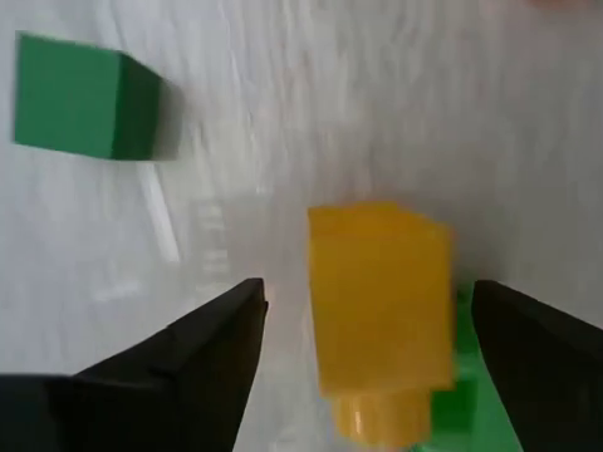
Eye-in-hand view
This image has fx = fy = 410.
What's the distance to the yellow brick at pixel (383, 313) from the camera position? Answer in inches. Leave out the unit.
3.6

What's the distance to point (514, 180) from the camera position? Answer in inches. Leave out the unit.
6.0

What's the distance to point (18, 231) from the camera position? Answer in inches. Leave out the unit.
6.2

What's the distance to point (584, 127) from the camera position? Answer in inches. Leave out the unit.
5.8

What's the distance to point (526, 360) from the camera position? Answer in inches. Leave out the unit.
3.1

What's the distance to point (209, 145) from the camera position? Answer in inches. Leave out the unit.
5.9

